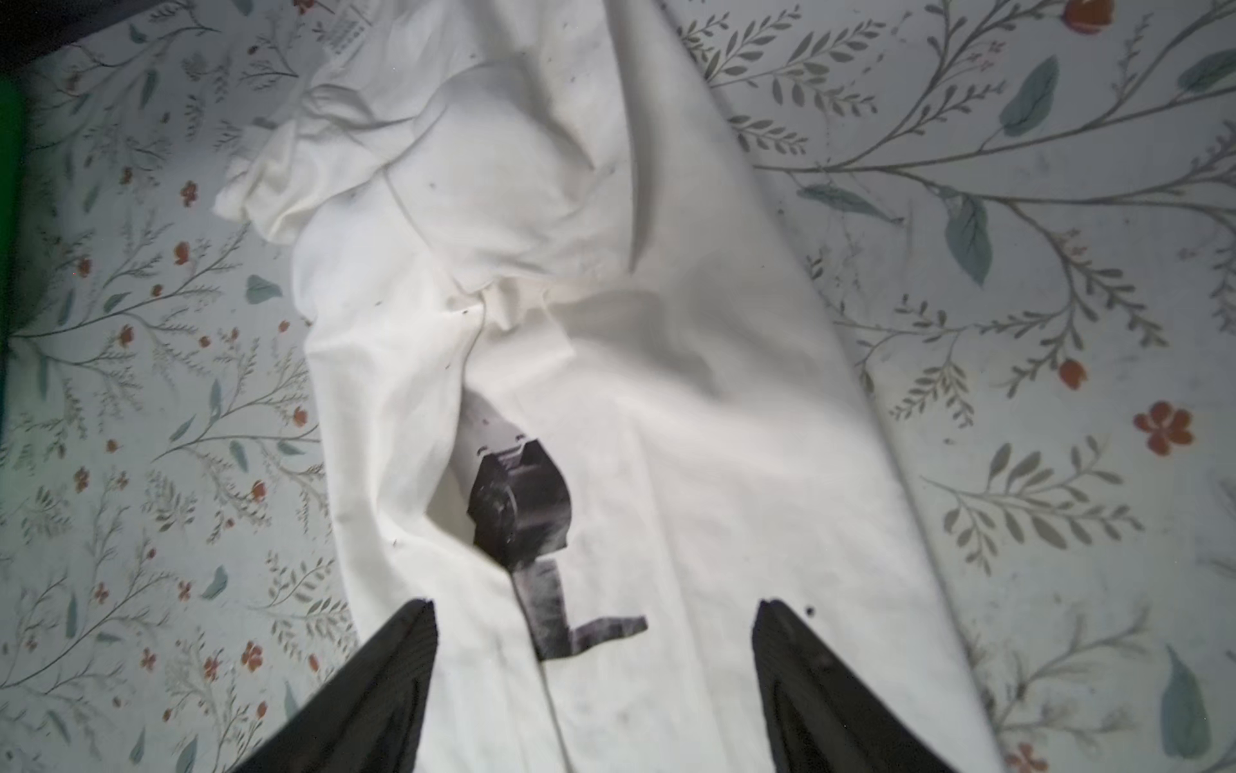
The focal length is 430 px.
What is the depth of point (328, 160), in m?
0.248
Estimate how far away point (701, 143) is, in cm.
20.6
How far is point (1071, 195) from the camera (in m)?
0.166
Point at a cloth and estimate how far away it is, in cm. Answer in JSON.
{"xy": [499, 178], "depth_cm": 18.9}
